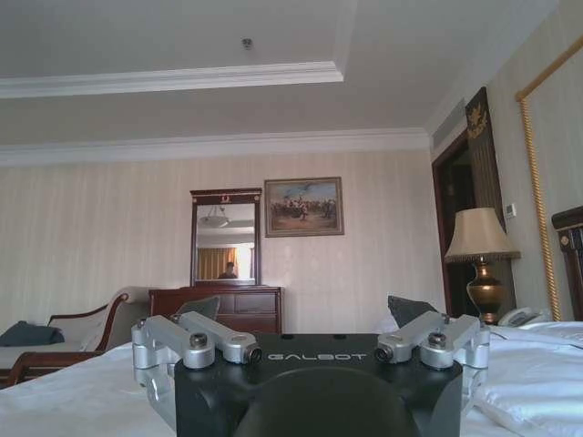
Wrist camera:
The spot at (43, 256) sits 3.6 meters from the camera.
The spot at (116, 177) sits 3.7 meters from the camera.
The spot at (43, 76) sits 2.8 meters from the camera.
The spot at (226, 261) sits 3.5 meters from the camera.
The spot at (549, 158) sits 1.9 meters from the camera.
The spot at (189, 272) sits 3.5 meters from the camera.
